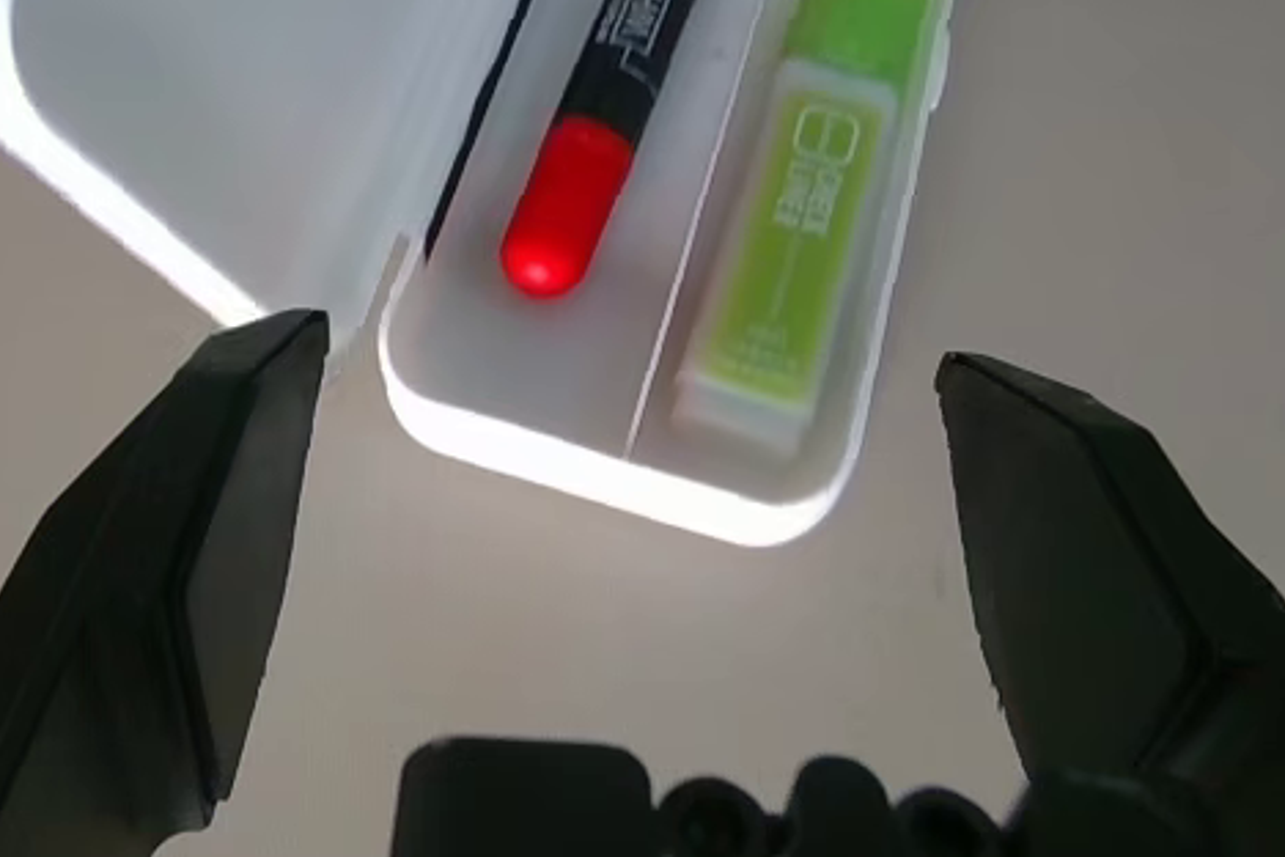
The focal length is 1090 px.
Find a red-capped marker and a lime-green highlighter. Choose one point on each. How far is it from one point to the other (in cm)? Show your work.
Red-capped marker: pixel (566, 204), depth: about 19.9 cm
Lime-green highlighter: pixel (797, 245), depth: about 19.7 cm
Gap across the image: about 4.3 cm
Depth gap = 19.9 - 19.7 = 0.2 cm
Straight-line distance = sqrt(gap across the image^2 + depth gap^2) = sqrt(4.3^2 + 0.2^2) = 4.3 cm
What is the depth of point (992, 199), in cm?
21.5
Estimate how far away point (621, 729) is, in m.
0.17
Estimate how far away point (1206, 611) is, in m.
0.08
